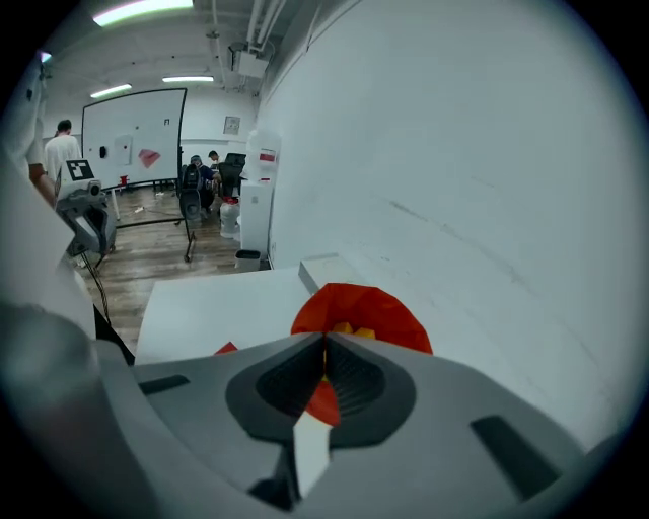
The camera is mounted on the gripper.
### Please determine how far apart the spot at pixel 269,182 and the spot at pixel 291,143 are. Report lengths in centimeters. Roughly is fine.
Approximately 46 centimeters.

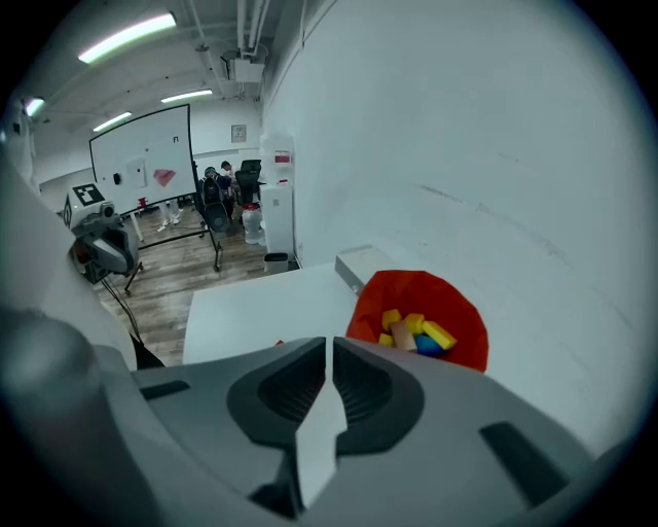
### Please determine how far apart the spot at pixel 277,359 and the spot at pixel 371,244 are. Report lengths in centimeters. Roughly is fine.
Approximately 52 centimeters.

